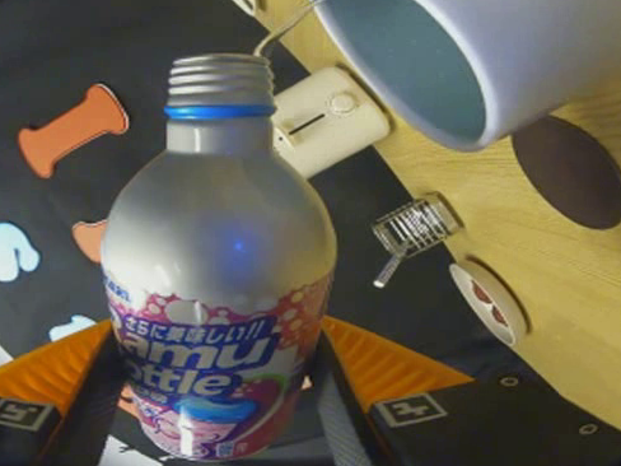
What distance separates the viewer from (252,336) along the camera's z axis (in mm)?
103

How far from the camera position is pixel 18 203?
0.75m

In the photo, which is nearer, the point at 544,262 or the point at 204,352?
the point at 204,352

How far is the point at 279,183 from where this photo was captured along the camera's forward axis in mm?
105

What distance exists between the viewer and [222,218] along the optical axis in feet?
0.31

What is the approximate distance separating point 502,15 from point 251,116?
2.73 inches

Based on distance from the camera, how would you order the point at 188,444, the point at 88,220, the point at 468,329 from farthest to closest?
the point at 468,329 → the point at 88,220 → the point at 188,444

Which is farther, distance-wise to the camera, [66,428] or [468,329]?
[468,329]

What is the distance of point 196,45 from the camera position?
0.70 m

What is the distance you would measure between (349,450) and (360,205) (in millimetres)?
748

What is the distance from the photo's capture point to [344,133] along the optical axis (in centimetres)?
46.5

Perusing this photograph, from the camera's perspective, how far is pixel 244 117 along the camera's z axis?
9.8cm

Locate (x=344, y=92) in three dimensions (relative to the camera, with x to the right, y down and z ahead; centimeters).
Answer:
(4.4, -17.8, 44.6)

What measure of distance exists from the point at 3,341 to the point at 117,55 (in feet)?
2.89

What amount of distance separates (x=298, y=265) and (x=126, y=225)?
0.04 m

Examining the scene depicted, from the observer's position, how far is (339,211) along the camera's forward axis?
2.707 ft

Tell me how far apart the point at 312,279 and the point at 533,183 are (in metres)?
0.24

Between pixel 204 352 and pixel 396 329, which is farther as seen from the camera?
pixel 396 329

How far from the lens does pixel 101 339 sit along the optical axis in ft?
0.39

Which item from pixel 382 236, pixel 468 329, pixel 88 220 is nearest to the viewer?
pixel 382 236

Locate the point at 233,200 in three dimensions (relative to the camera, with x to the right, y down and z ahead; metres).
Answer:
(-0.018, -0.009, 0.096)

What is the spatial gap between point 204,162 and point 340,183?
72.0 centimetres

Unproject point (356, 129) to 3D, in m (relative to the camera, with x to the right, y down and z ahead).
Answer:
(0.057, -0.133, 0.464)
